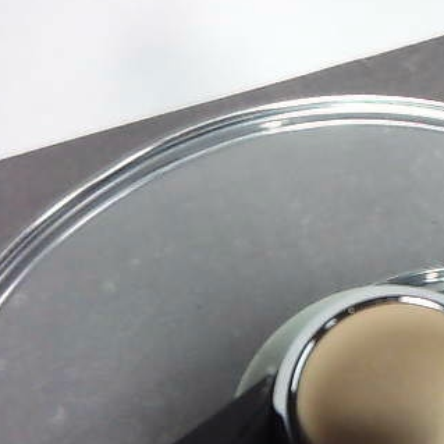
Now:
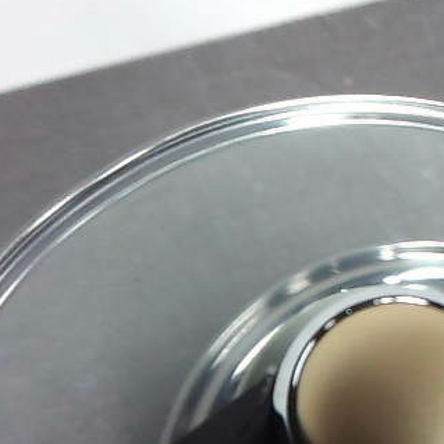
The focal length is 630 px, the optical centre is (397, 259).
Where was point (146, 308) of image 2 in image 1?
[206, 334]
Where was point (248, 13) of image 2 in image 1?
[294, 61]
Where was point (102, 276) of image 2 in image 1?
[165, 305]
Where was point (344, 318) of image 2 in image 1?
moved
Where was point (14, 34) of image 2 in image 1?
[84, 87]
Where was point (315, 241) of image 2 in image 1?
[359, 270]
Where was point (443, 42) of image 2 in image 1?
out of view
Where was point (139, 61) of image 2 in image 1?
[195, 109]
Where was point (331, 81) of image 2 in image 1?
hidden
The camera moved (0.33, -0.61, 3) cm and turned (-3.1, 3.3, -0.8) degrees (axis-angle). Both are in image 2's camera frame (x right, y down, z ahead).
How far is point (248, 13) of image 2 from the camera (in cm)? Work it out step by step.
In image 1: (294, 61)
Lens distortion: small
Corrected for the turn = (294, 61) rotated by (3.1, -3.3, 0.8) degrees = (257, 19)
Parallax in x = 257 - 248 = 9 px, too small to triangulate
Estimated depth: about 70.7 cm
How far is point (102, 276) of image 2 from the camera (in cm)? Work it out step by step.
In image 1: (165, 305)
Lens distortion: small
Corrected for the turn = (165, 305) rotated by (3.1, -3.3, 0.8) degrees = (123, 268)
Parallax in x = 123 - 102 = 21 px
Pixels from centre = 123 - 397 = -274 px
Depth = (focal length * move right - pixels from centre * move ahead) / parallax = (630 * 0.33 - (-274) * 3) / 21 = (207.9 - (-822)) / 21 = 1029.9 / 21 = 49.0 cm
